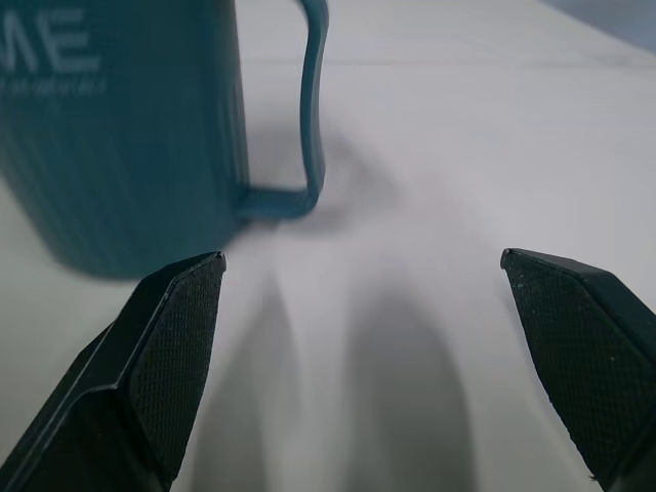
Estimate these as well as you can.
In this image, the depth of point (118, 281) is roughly 131 millimetres.
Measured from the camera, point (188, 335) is 76 millimetres away.
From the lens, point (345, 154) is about 197 millimetres away.
